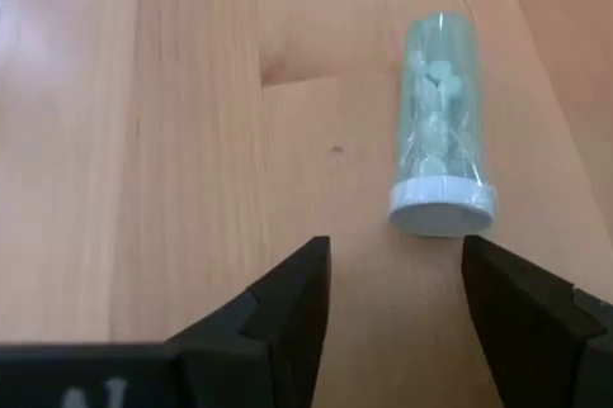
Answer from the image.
Which way should you move, and how far in each direction, so you point directly at the white cap located at (443, 205), in cm? Round it.

right: 1 and up: 2

